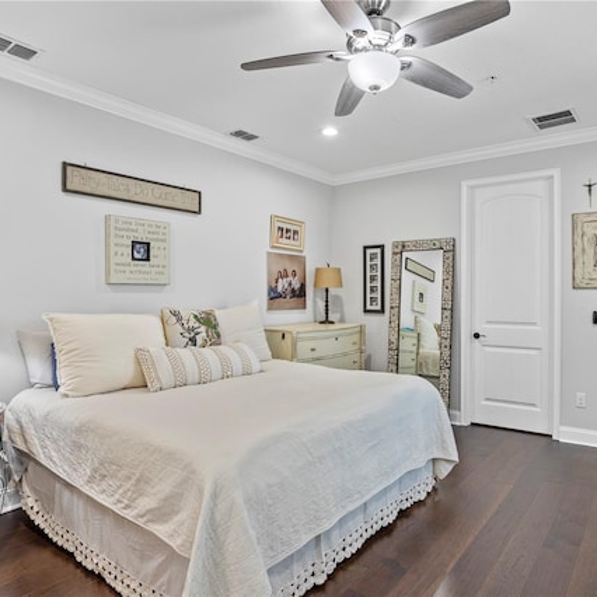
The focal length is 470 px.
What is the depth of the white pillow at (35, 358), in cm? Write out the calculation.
Edges: (34, 330), (37, 387)
Actual span ≈ 32.7 cm
Apparent span = sqrt((37 - 34)^2 + (387 - 330)^2) = 57 px
Depth = focal length * actual span / apparent span = 470 * 32.7 / 57 = 269.6 cm
